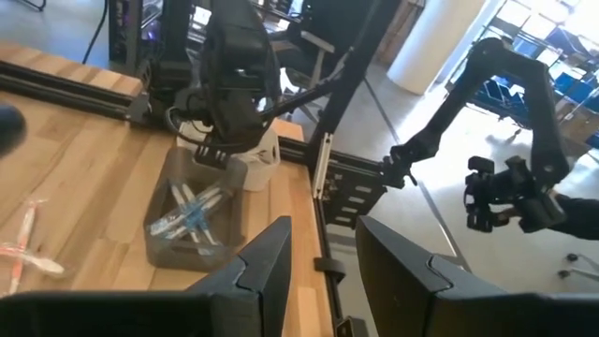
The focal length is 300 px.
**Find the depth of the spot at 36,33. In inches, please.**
87.9 inches

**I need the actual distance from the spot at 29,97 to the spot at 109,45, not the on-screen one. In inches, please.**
79.4 inches

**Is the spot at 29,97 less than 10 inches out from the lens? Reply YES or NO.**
NO

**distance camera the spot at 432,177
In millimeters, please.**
2850 millimeters

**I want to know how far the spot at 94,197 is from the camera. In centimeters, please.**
48.4 centimeters

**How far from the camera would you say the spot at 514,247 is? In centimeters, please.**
241.3 centimeters

